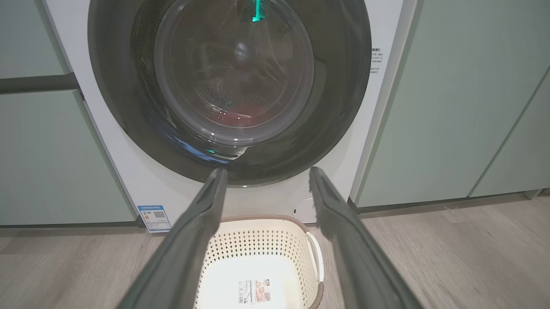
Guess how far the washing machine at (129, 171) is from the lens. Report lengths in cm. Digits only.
50.8
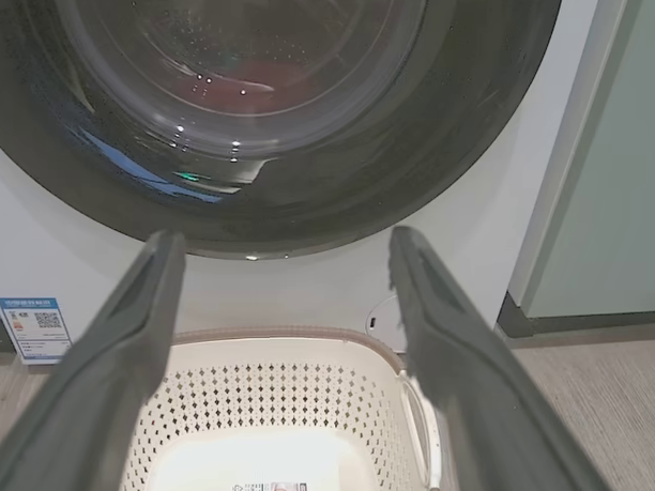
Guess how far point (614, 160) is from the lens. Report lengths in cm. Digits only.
54.4
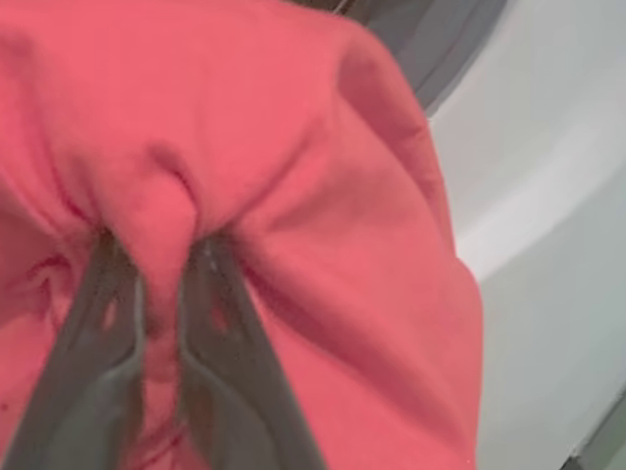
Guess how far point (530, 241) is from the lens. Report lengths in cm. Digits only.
33.0
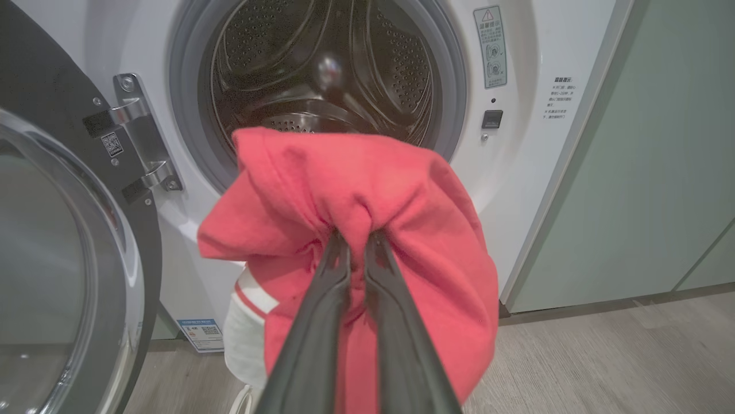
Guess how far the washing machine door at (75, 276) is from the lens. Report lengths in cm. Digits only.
23.6
